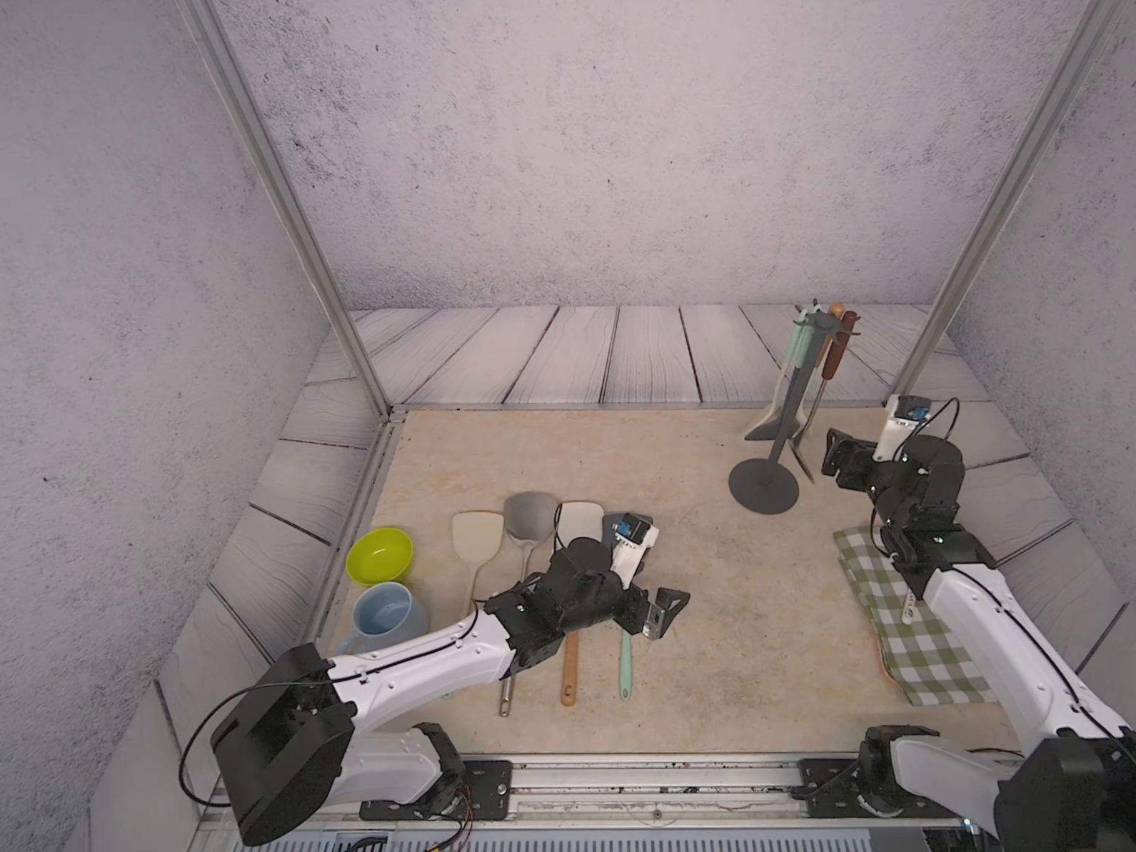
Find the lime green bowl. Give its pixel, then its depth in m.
(380, 555), 0.978 m
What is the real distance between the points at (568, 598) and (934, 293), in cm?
93.5
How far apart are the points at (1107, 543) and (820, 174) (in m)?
0.69
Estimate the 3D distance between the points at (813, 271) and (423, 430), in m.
0.88
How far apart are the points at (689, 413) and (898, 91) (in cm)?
67.4
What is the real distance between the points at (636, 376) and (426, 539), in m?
0.56
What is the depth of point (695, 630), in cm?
89.8
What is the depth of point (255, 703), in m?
0.44
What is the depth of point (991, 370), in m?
0.96
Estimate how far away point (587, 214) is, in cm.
94.3
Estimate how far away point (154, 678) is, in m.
0.65
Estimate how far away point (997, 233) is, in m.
0.93
